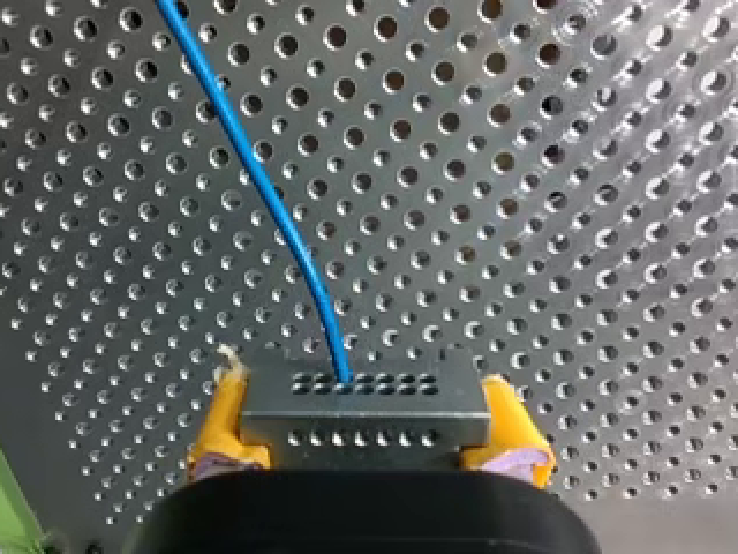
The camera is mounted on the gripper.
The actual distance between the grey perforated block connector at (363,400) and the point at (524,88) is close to 19.2 cm.
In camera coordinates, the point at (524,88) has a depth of 28.0 cm.
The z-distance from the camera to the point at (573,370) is 33.6 cm.
